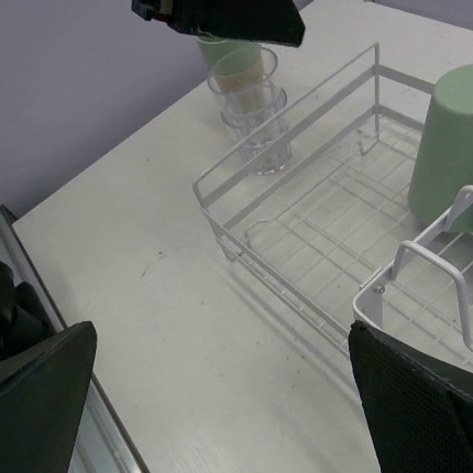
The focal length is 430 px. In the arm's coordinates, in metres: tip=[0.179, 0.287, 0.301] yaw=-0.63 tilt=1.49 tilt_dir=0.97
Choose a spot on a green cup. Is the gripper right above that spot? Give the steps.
Green cup: pixel (470, 131)
Going straight down, the gripper lands at: (319, 472)
Offset right in the picture ≈ 0.159 m
Offset up in the picture ≈ 0.204 m
Picture right, in the arm's axes = (cos(yaw), sin(yaw)) = (cos(-0.63), sin(-0.63)) = (0.808, -0.589)
Picture up, in the arm's axes = (-sin(yaw), cos(yaw)) = (0.589, 0.808)
Move = offset right · picture right + offset up · picture up = 0.159 · (0.808, -0.589) + 0.204 · (0.589, 0.808) = (0.249, 0.071) m
Target = tip + move = (0.179, 0.287) + (0.249, 0.071) = (0.428, 0.358) m
Length of the move = √(0.249² + 0.071²) = 0.259 m
Lined up (within 0.02 m)? 0.259 ≥ 0.02, so no
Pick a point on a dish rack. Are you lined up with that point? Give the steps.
Dish rack: pixel (326, 231)
Going straight down, the gripper lands at: (319, 472)
Offset right in the picture ≈ 0.040 m
Offset up in the picture ≈ 0.258 m
Picture right, in the arm's axes = (cos(yaw), sin(yaw)) = (cos(-0.63), sin(-0.63)) = (0.808, -0.589)
Picture up, in the arm's axes = (-sin(yaw), cos(yaw)) = (0.589, 0.808)
Move = offset right · picture right + offset up · picture up = 0.040 · (0.808, -0.589) + 0.258 · (0.589, 0.808) = (0.184, 0.185) m
Target = tip + move = (0.179, 0.287) + (0.184, 0.185) = (0.363, 0.472) m
Length of the move = √(0.184² + 0.185²) = 0.261 m
Lined up (within 0.02 m)? 0.261 ≥ 0.02, so no
